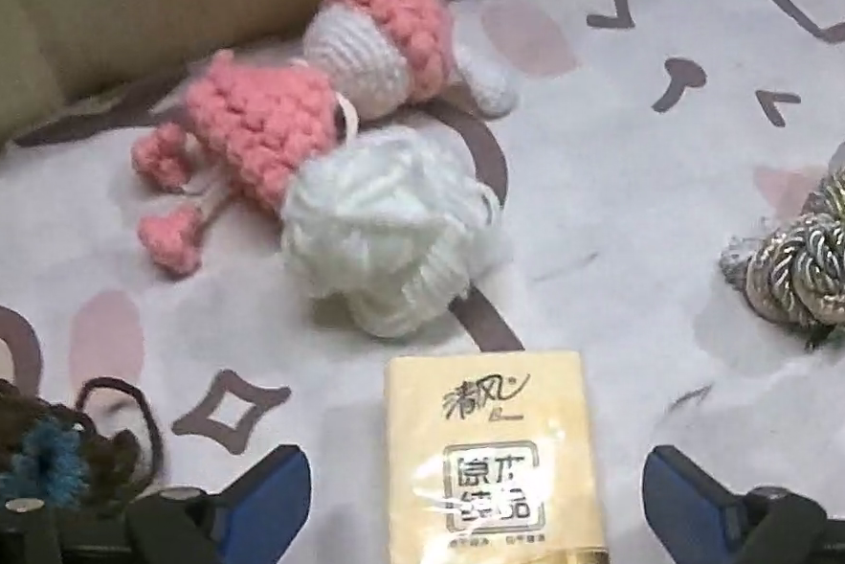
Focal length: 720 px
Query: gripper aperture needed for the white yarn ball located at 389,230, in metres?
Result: 0.058 m
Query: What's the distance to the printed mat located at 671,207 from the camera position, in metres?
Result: 0.247 m
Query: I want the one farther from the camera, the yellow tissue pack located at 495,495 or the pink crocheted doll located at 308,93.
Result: the pink crocheted doll
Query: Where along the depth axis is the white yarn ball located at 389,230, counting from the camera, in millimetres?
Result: 184 mm
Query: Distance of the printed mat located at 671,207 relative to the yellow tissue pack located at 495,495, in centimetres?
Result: 13.1 cm
